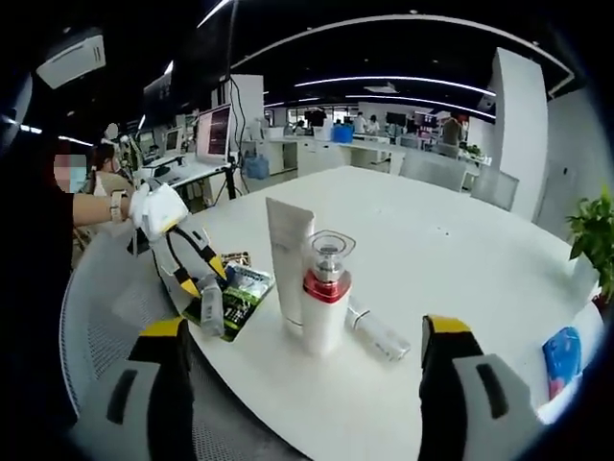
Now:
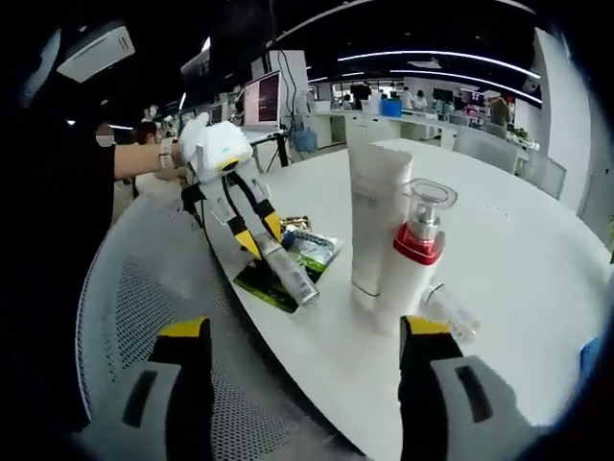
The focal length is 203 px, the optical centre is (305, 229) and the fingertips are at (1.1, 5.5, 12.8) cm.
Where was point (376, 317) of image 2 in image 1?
[306, 342]
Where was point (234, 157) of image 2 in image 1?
[173, 221]
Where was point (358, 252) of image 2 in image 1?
[280, 290]
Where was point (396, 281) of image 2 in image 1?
[311, 316]
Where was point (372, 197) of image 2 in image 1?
[285, 246]
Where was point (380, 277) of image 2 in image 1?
[301, 310]
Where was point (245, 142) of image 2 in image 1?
[181, 207]
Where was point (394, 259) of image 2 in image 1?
[305, 299]
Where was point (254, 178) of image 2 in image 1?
[194, 230]
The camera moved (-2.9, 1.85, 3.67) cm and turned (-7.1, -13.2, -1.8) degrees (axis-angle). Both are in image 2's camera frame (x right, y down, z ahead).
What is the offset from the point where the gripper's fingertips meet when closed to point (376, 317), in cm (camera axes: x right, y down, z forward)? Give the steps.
In image 1: (306, 342)
Lens distortion: too large to triangulate
Estimated depth ≈ 20.7 cm
Right of the camera ≈ 8.1 cm
Down from the camera ≈ 10.1 cm
From the fingertips = (right, down, depth) − fingertips = (8.1, 10.1, 20.7) − (1.1, 5.5, 12.8) = (7.0, 4.6, 7.9) cm
Between the fingers? no
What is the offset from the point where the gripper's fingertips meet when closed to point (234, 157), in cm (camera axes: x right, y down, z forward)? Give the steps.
In image 1: (173, 221)
Lens distortion: too large to triangulate
Estimated depth ≈ 20.2 cm
Right of the camera ≈ -7.8 cm
Down from the camera ≈ -8.0 cm
From the fingertips = (right, down, depth) − fingertips = (-7.8, -8.0, 20.2) − (1.1, 5.5, 12.8) = (-8.9, -13.5, 7.4) cm
Between the fingers? no
